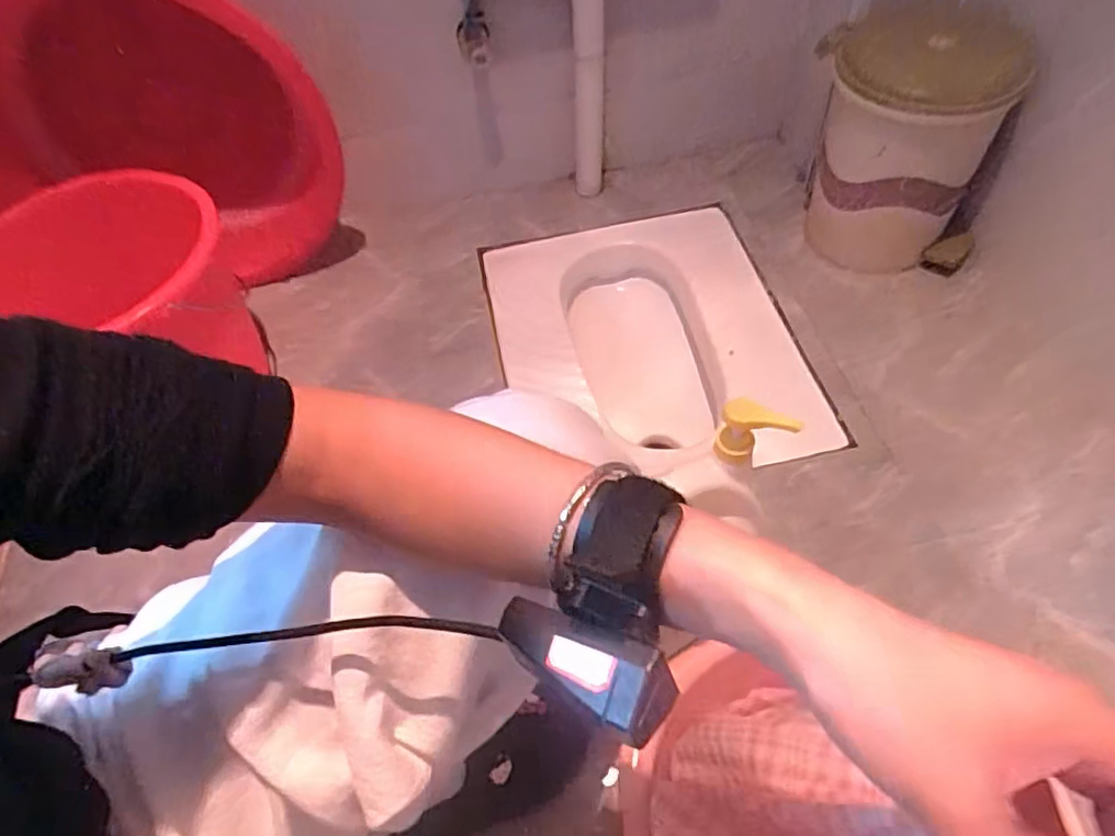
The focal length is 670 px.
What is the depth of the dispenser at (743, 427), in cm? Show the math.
Endpoints: (729, 400), (799, 432)
Physical size ≈ 6.8 cm
Apparent size = √((799 − 729)² + (432 − 400)²) = 77 px
Distance from the camera = focal length × physical size ÷ apparent size = 670 × 6.8 ÷ 77 = 59.2 cm
